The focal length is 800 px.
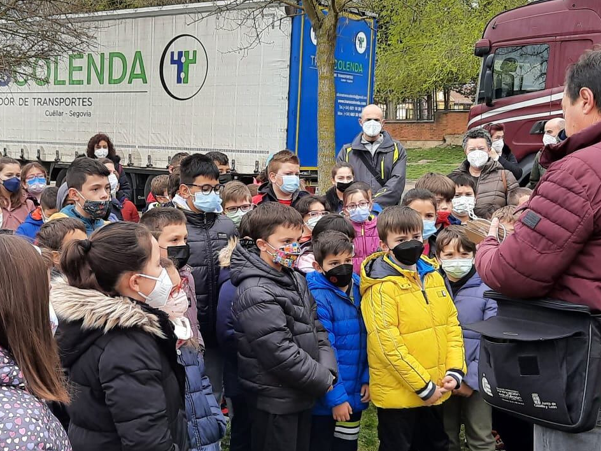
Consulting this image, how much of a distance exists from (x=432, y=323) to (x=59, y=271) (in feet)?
7.07

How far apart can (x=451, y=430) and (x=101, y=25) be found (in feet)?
46.9

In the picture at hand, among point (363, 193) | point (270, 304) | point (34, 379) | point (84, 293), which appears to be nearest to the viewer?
point (34, 379)

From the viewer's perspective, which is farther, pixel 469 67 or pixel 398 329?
pixel 469 67

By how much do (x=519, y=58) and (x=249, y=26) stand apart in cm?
466

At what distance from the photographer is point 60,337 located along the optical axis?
269 cm

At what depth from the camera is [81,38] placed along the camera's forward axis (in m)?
16.4

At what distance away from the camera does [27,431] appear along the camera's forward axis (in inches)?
76.1

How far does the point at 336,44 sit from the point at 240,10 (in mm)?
1722

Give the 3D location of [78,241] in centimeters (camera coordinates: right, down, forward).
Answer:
(-80, 6, 281)

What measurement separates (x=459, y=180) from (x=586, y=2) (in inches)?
288

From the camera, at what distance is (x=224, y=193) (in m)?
5.69

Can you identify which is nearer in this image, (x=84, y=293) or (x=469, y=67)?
(x=84, y=293)

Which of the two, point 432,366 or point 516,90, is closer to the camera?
point 432,366

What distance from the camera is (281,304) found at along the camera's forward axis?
4008mm

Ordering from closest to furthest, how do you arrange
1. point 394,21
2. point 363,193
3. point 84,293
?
point 84,293, point 363,193, point 394,21

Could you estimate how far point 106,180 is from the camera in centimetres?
501

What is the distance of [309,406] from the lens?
404cm

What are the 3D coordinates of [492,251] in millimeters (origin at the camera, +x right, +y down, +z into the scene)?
(695, 99, 3041)

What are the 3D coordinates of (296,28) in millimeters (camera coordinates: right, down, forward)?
(-102, -3420, 14182)

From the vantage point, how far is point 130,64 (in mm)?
16899

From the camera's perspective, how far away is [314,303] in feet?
14.4

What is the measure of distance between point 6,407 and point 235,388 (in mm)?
2954
